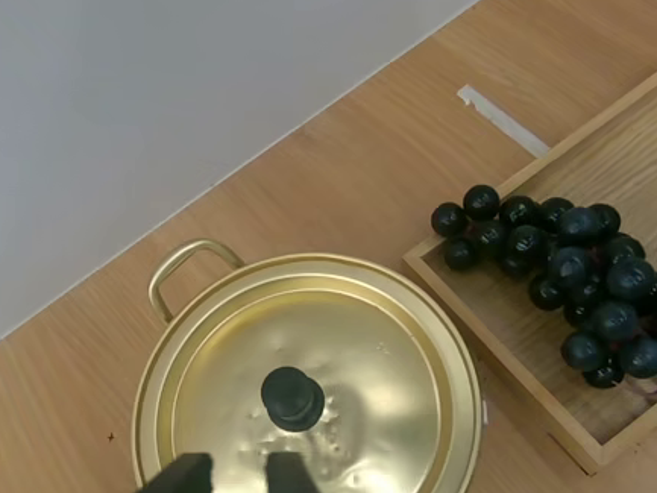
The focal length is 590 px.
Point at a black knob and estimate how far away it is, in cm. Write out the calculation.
Position in the image: (290, 396)
Endpoints: (274, 422), (308, 377)
Apparent span = √((308 − 274)² + (422 − 377)²) = 56 px
Real span ≈ 2.5 cm
Depth = focal length × real span ÷ apparent span = 590 × 2.5 ÷ 56 = 26.3 cm
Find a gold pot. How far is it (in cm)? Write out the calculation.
Position in the image: (372, 396)
Endpoints: (134, 415), (482, 421)
Apparent span = √((482 − 134)² + (421 − 415)²) = 348 px
Real span ≈ 17.0 cm
Depth = focal length × real span ÷ apparent span = 590 × 17.0 ÷ 348 = 28.8 cm
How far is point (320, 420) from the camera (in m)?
0.278
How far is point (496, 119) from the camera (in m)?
0.416
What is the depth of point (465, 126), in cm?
41.8
